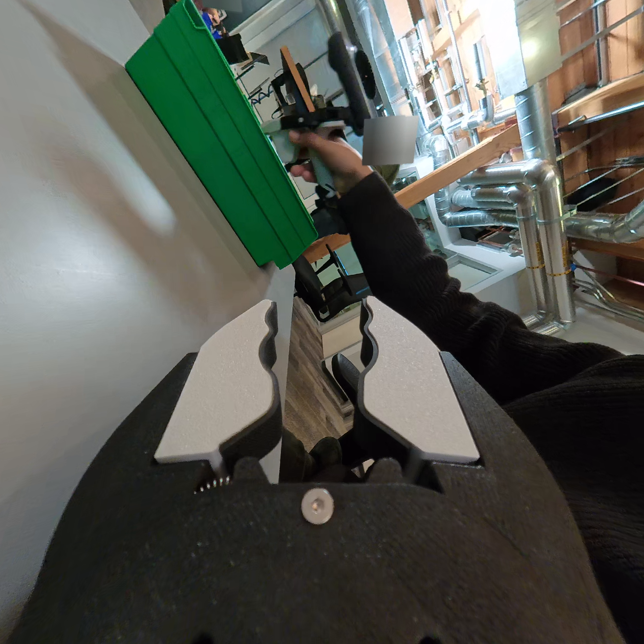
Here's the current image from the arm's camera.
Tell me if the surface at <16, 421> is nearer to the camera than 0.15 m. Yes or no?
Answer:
Yes.
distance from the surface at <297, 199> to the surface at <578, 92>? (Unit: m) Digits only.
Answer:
3.612
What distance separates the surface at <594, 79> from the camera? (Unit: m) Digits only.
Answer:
2.320
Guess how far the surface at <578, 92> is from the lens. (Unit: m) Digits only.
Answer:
2.404
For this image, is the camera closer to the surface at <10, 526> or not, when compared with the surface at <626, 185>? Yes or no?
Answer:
Yes.
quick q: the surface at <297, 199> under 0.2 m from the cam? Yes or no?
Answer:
No.
